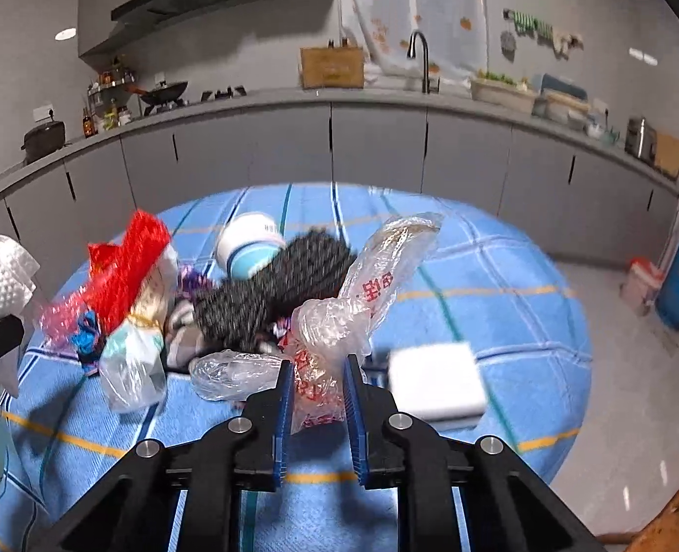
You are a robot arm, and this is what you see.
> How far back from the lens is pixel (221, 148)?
1.343 metres.
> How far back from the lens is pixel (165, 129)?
1.284 metres.
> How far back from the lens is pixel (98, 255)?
0.242 metres.
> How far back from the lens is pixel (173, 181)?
1.461 metres.
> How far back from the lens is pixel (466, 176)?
1.308 metres.
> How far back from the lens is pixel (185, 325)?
0.206 metres.
